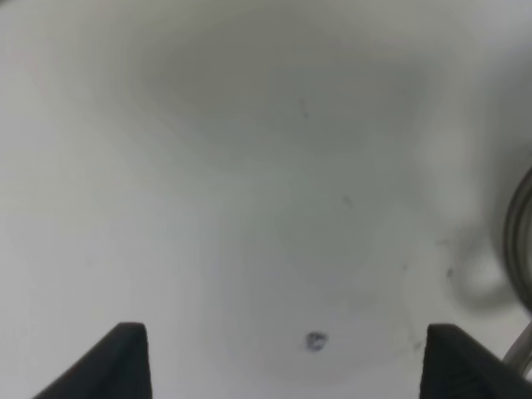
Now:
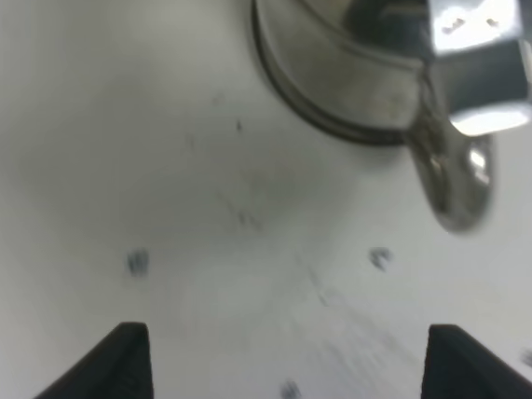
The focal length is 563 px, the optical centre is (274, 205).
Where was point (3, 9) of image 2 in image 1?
[261, 100]
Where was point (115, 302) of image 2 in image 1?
[257, 381]
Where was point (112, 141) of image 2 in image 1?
[308, 247]
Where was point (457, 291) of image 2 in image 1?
out of view
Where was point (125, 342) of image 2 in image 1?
on the gripper
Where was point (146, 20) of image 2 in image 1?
[379, 161]
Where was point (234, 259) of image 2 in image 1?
[372, 392]
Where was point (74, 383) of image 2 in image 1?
on the gripper
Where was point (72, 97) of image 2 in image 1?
[289, 197]
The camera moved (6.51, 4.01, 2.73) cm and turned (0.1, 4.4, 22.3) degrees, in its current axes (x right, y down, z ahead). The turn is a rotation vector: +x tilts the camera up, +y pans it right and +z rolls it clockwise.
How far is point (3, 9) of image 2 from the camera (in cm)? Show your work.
Same point in image 1: (261, 100)
Lens distortion: small
Corrected for the turn = (261, 100) rotated by (-0.1, -4.4, -22.3) degrees = (180, 121)
Shift in x = 180 − 3 = 177 px
Pixels from centre = 180 − 274 = -94 px
Depth = (focal length × move right − pixels from centre × move ahead) ÷ shift = (563 × 6.51 − (-94) × 2.73) ÷ 177 = (3665.13 − (-256.62)) ÷ 177 = 3921.75 ÷ 177 = 22.2 cm
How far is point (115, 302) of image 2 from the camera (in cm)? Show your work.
Same point in image 1: (257, 381)
Lens distortion: small
Corrected for the turn = (257, 381) rotated by (-0.1, -4.4, -22.3) degrees = (283, 384)
Shift in x = 283 − 115 = 168 px
Pixels from centre = 283 − 274 = 9 px
Depth = (focal length × move right − pixels from centre × move ahead) ÷ shift = (563 × 6.51 − 9 × 2.73) ÷ 168 = (3665.13 − 24.57) ÷ 168 = 3640.56 ÷ 168 = 21.7 cm
